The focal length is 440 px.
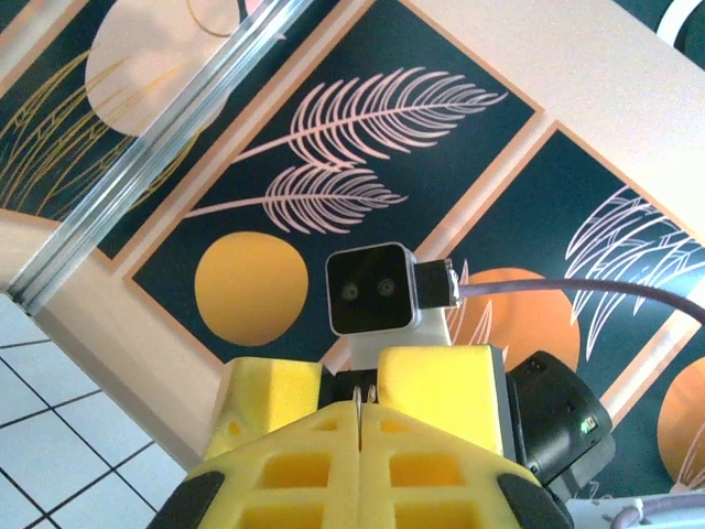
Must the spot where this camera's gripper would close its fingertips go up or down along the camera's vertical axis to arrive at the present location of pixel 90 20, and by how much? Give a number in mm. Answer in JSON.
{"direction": "up", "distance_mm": 299}

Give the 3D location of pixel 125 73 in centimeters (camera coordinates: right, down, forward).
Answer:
(-28.7, -24.7, 55.0)

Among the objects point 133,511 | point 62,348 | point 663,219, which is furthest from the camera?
point 663,219

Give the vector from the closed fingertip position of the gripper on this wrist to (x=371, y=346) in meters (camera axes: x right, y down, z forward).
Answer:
(0.009, 0.003, 0.111)

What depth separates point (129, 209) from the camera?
2.264 feet

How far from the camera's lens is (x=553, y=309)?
652 millimetres

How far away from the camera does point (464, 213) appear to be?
66.5cm

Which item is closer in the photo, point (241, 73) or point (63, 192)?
point (63, 192)

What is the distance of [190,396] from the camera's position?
66.9 cm

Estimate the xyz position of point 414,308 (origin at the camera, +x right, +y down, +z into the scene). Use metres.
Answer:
(0.030, 0.019, 0.200)

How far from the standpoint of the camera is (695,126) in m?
0.65

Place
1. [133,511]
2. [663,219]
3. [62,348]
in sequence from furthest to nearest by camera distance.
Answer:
1. [663,219]
2. [62,348]
3. [133,511]

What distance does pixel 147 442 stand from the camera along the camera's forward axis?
0.56m

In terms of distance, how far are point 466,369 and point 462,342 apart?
1.849 ft

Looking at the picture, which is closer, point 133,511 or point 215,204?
point 133,511

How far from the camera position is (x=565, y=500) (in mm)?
243

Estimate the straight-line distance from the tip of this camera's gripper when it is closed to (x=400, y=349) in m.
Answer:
0.03

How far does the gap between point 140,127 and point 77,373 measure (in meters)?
0.36

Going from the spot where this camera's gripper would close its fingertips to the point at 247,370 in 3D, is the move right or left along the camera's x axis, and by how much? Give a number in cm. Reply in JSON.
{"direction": "left", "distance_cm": 3.2}

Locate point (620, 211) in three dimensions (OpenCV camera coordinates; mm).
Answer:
(409, -85, 654)

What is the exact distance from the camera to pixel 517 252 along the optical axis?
65.9cm

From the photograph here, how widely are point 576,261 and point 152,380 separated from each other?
0.67 m

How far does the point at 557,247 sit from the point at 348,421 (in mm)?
658

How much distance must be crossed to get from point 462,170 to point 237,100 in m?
0.37

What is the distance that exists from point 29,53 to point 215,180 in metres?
0.28

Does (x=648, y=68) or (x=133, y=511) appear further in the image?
(x=648, y=68)

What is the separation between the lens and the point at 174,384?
0.67m
